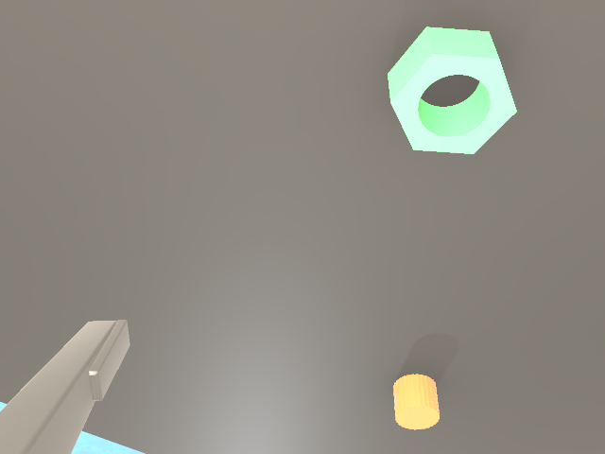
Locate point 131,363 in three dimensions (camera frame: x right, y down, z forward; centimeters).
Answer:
(-8.0, 6.4, 30.6)

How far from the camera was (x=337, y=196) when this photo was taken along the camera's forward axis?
23.2cm

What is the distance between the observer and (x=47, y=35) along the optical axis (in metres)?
0.196

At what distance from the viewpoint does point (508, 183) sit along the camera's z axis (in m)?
0.225

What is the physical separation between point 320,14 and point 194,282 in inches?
4.96

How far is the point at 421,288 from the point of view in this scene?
263 mm

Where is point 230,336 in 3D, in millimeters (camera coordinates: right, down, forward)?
(-32, 49, 289)

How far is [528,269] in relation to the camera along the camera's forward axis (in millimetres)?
252

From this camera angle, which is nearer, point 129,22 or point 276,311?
point 129,22

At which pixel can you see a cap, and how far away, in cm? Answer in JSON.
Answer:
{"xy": [416, 402], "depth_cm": 29.1}

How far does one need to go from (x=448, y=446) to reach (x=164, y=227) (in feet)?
0.663

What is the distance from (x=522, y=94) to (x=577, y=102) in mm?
18

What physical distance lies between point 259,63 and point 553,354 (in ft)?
0.618

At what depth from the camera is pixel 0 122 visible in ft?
0.715

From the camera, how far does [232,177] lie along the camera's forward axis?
0.229 m

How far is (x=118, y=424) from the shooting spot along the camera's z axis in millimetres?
343

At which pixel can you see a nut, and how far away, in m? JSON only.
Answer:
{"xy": [463, 116], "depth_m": 0.198}

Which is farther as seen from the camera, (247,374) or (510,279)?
(247,374)

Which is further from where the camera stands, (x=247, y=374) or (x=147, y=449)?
(x=147, y=449)
